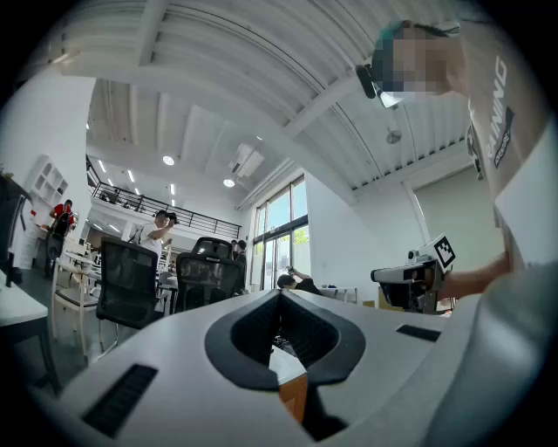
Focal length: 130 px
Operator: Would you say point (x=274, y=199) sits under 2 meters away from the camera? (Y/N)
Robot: N.
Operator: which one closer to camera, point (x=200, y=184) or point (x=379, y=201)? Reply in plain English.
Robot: Looking at point (x=200, y=184) and point (x=379, y=201), the camera sits closer to point (x=379, y=201).
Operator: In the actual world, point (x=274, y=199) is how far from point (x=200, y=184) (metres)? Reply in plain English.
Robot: The straight-line distance between point (x=274, y=199) and point (x=200, y=184) is 3.85 meters.
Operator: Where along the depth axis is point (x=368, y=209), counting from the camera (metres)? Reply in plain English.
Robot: In camera coordinates, point (x=368, y=209) has a depth of 2.28 meters.
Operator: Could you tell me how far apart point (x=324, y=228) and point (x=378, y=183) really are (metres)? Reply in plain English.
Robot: The actual distance between point (x=324, y=228) and point (x=378, y=183) is close to 1.50 meters.
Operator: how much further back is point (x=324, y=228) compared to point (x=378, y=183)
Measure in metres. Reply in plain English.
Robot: In this image, point (x=324, y=228) is behind point (x=378, y=183) by roughly 0.80 meters.
